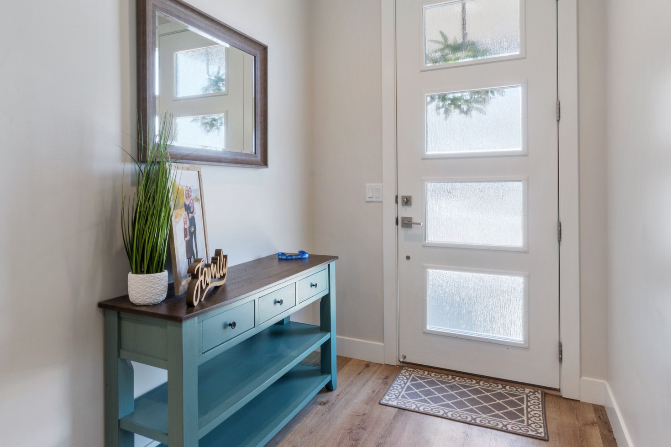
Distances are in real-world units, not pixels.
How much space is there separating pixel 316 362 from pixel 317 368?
0.62ft

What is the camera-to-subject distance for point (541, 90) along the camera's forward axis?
7.40 feet

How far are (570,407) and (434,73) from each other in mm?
1883

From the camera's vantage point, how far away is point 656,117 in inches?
52.4

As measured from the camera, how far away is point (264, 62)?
2.33 meters

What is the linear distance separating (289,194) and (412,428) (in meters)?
1.41

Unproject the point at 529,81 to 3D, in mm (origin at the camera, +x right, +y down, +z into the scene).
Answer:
(1010, -743, 2276)

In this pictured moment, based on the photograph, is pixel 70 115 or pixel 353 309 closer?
pixel 70 115

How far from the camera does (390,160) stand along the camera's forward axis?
2.60 m

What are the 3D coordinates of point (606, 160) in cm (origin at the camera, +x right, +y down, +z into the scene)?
(130, -31, 211)

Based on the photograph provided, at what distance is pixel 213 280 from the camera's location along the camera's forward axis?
1573 millimetres

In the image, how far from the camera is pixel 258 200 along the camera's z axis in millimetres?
2314

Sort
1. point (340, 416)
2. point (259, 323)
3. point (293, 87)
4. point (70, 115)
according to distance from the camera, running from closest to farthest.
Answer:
point (70, 115)
point (259, 323)
point (340, 416)
point (293, 87)

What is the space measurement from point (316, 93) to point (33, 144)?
6.12 ft

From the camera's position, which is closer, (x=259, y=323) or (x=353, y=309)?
(x=259, y=323)

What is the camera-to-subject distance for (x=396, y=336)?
265 centimetres

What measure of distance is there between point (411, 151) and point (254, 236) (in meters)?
1.04

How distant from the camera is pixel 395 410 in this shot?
2135 mm

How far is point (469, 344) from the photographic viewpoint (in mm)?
2480

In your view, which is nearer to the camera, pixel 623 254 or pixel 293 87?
pixel 623 254

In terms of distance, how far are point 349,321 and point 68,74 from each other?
2039mm

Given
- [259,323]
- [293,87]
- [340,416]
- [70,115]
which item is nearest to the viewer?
[70,115]

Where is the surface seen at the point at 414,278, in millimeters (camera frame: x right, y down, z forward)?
(469, 326, 2593)
